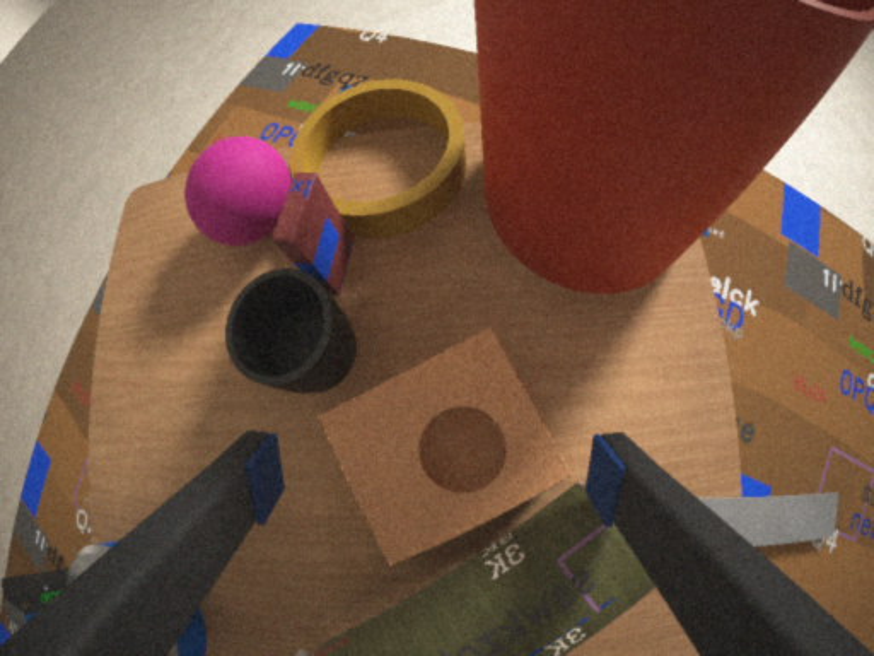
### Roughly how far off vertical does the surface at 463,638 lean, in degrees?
Around 69 degrees

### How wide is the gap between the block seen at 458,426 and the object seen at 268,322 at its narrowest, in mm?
Around 13 millimetres

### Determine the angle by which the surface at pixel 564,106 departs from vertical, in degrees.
Around 1 degree

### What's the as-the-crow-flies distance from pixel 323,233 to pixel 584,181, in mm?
Around 109 millimetres

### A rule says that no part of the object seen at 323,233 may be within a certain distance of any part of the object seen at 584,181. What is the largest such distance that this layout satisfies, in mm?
Around 67 millimetres

